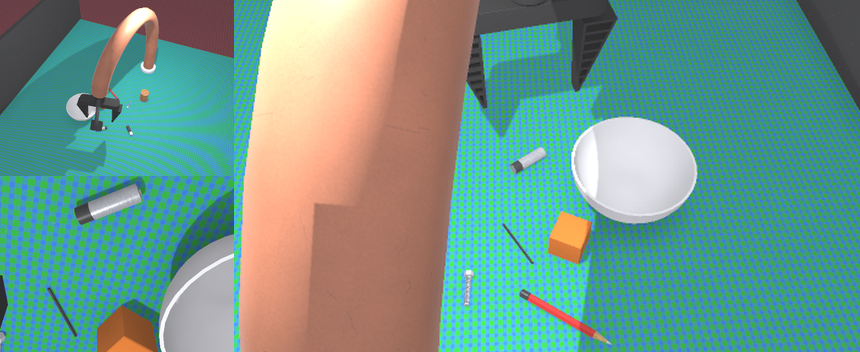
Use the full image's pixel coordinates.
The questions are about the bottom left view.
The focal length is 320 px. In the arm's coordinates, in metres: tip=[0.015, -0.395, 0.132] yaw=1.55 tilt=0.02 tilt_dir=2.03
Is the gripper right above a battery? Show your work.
Battery: pixel (108, 204)
Going straight down, the gripper lands at: (114, 192)
Error right in the picture ≈ -0.005 m
Error up in the picture ≈ -0.006 m
Picture right, in the arm's axes = (cos(yaw), sin(yaw)) = (cos(1.55), sin(1.55)) = (0.021, 1.000)
Picture up, in the arm's axes = (-sin(yaw), cos(yaw)) = (-1.000, 0.021)
Move = error right × picture right + error up × picture up = -0.005 × (0.021, 1.000) + (-0.006) × (-1.000, 0.021) = (0.006, -0.005) m
Goal = tip + move = (0.015, -0.395) + (0.006, -0.005) = (0.021, -0.400) m
Distance to move = √(0.006² + (-0.005)²) = 0.008 m
Lined up (within 0.02 m)? 0.008 < 0.02, so yes
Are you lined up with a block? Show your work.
Block: pixel (125, 341)
Going straight down, the gripper lands at: (114, 192)
Error right in the picture ≈ 0.011 m
Error up in the picture ≈ -0.122 m
Picture right, in the arm's axes = (cos(yaw), sin(yaw)) = (cos(1.55), sin(1.55)) = (0.021, 1.000)
Picture up, in the arm's axes = (-sin(yaw), cos(yaw)) = (-1.000, 0.021)
Move = error right × picture right + error up × picture up = 0.011 × (0.021, 1.000) + (-0.122) × (-1.000, 0.021) = (0.122, 0.008) m
Goal = tip + move = (0.015, -0.395) + (0.122, 0.008) = (0.137, -0.387) m
Distance to move = √(0.122² + 0.008²) = 0.122 m
Lined up (within 0.02 m)? 0.122 ≥ 0.02, so no
